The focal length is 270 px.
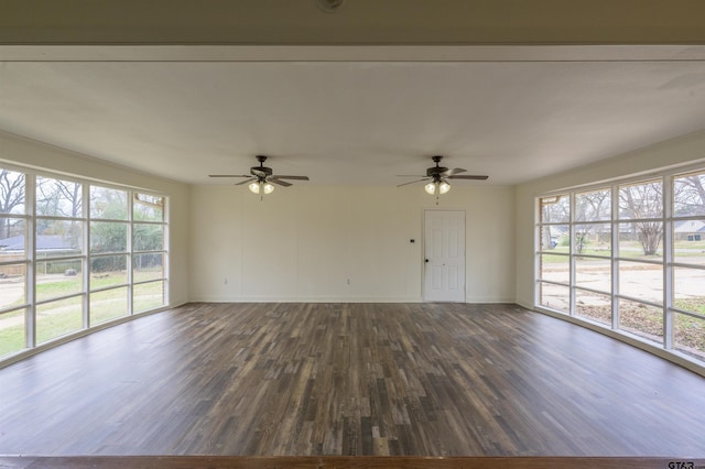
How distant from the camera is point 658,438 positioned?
6.83ft

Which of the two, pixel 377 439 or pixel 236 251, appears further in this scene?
pixel 236 251

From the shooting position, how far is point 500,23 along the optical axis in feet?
4.10

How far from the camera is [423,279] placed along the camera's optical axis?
6449mm

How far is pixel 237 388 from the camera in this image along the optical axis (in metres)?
2.77

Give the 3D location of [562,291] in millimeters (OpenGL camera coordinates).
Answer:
(4247, -1148, -5379)

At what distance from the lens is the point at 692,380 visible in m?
2.98

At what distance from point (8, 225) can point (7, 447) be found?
2877 millimetres

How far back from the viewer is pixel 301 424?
222cm

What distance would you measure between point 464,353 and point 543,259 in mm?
3572

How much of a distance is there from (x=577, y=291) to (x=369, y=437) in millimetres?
5157

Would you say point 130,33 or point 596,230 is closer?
point 130,33

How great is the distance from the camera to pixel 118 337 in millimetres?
4191

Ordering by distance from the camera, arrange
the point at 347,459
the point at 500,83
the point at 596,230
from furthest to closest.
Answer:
the point at 596,230 → the point at 500,83 → the point at 347,459

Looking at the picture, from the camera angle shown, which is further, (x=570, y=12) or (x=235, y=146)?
(x=235, y=146)

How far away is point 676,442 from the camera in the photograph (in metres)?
2.05

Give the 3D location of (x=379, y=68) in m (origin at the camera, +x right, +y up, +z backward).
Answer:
(0.18, 1.12, -1.80)

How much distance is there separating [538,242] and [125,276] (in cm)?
850

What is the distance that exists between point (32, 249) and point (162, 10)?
14.4ft

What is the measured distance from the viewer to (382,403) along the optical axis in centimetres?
251

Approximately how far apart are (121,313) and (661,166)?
8.83 m

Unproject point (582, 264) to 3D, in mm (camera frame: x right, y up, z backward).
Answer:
(4297, -567, -4973)

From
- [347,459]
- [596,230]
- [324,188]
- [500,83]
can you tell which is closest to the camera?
[347,459]
